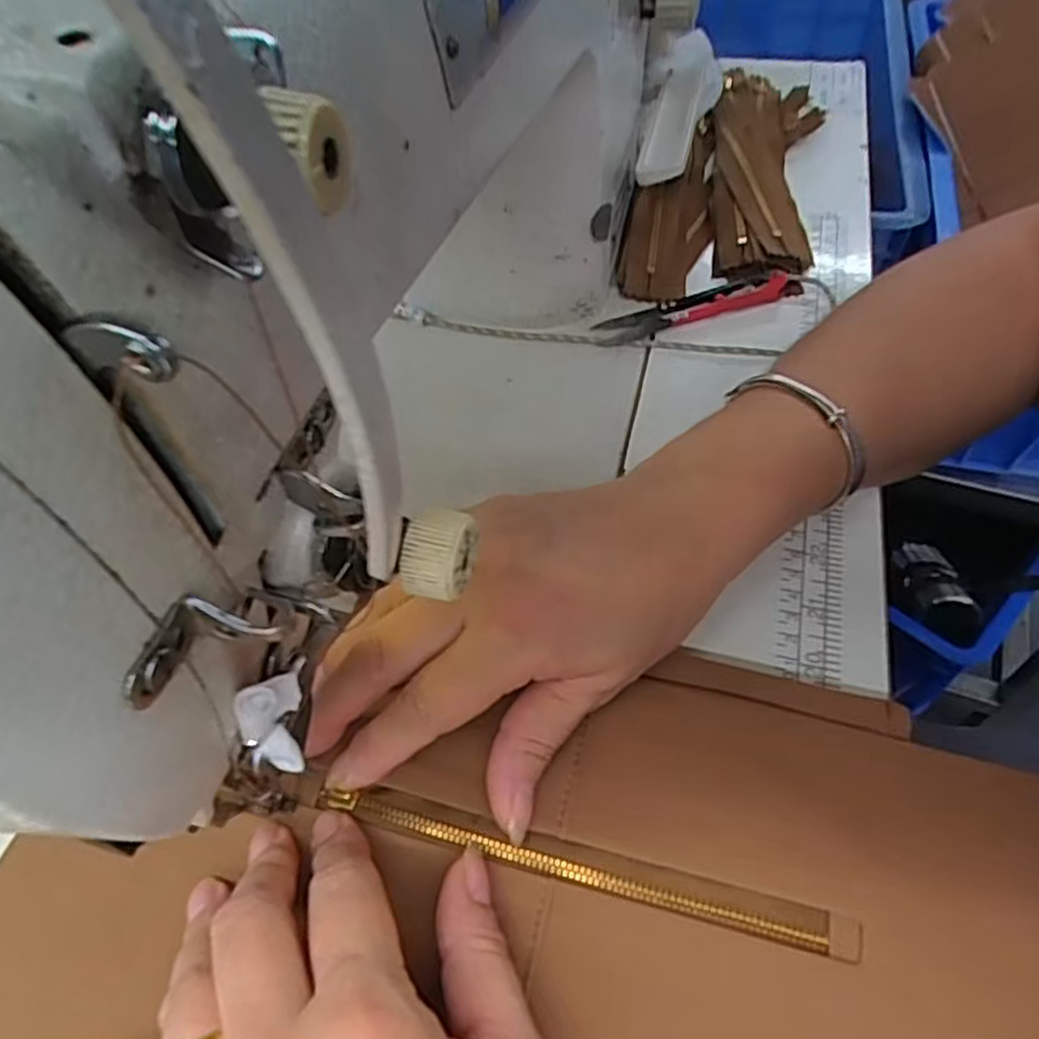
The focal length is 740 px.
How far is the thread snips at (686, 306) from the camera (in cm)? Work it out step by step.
Edge pixels: (596, 341), (800, 279)
True size ~ 11.6 cm
Apparent size = sqrt((800 - 596)**2 + (341 - 279)**2) = 213 px
Distance = focal length * true size / apparent size = 740 * 11.6 / 213 = 40.3 cm
